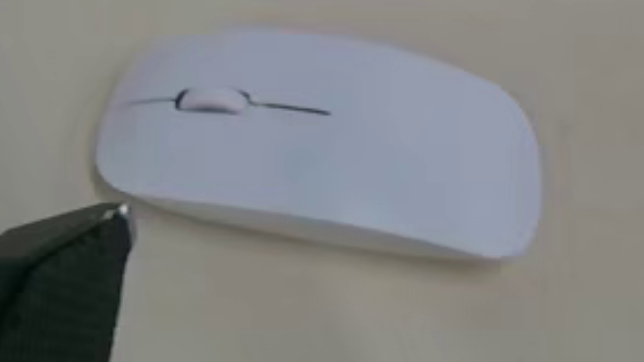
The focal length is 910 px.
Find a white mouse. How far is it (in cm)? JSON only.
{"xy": [298, 134], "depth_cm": 22.4}
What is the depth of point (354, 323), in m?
0.209
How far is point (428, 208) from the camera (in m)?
0.221
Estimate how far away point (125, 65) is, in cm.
25.0
